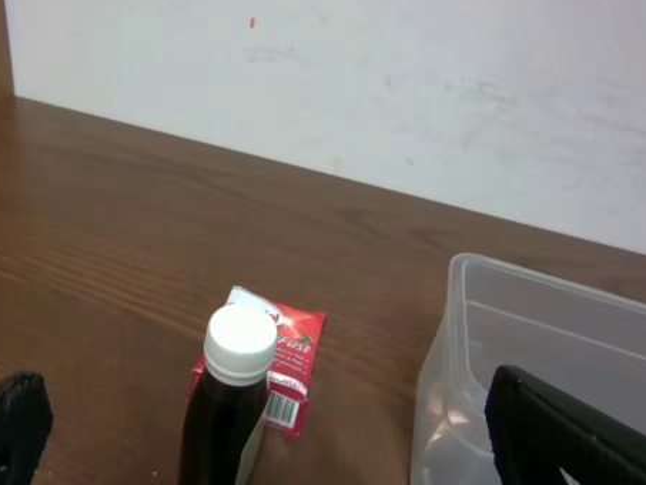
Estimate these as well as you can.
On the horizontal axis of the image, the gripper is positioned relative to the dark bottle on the right.
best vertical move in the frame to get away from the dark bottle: up
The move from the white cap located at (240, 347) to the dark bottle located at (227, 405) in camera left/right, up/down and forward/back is 0.01 m to the left, 0.03 m down and 0.01 m forward.
